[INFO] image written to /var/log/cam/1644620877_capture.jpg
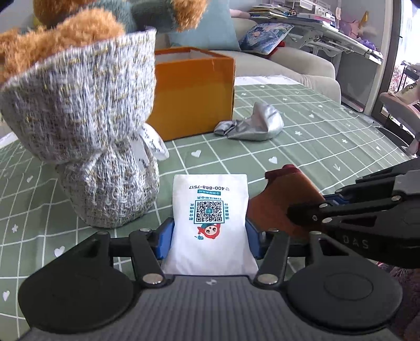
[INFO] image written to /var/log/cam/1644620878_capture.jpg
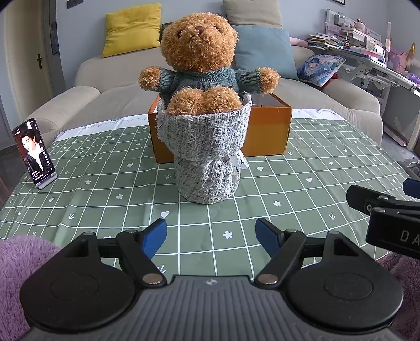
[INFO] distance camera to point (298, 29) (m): 1.188
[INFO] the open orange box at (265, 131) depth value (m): 0.387
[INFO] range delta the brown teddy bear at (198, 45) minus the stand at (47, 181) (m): -0.154
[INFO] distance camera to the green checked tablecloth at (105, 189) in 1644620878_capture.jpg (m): 0.353
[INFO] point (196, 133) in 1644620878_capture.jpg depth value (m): 0.223
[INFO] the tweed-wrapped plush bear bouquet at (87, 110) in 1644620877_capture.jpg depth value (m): 0.087
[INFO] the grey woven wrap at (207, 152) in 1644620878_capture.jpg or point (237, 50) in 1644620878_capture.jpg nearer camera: grey woven wrap at (207, 152) in 1644620878_capture.jpg
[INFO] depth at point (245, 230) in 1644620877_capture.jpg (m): 0.132
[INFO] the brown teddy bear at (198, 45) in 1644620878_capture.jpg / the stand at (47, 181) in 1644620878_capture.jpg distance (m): 0.459
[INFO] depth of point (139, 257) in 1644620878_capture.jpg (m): 0.071
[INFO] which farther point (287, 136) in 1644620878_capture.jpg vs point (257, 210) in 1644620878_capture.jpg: point (287, 136) in 1644620878_capture.jpg
